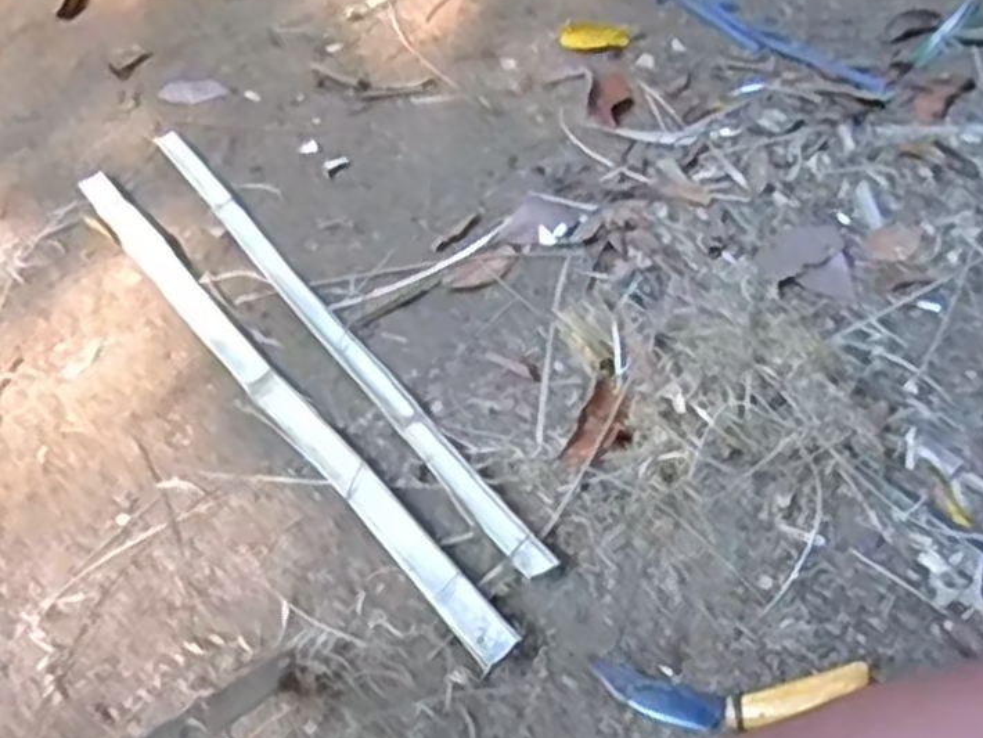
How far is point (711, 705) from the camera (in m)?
0.781
